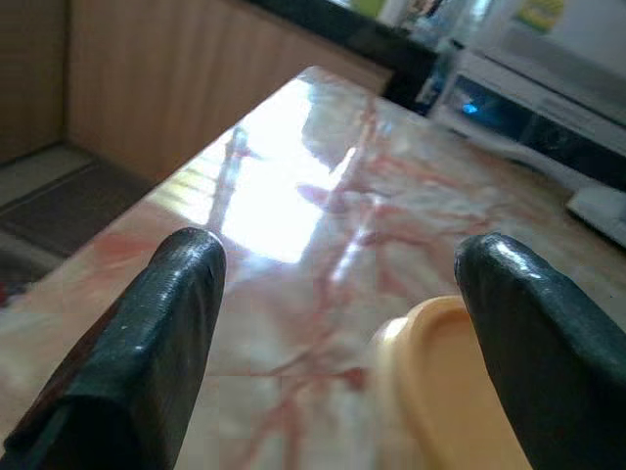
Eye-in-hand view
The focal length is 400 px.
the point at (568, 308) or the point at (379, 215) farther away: the point at (379, 215)
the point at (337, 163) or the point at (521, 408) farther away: the point at (337, 163)
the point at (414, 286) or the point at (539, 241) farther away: the point at (539, 241)
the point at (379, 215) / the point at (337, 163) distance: 9.2 cm
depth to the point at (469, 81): 90.1 cm
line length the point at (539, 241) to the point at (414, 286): 28.9 cm
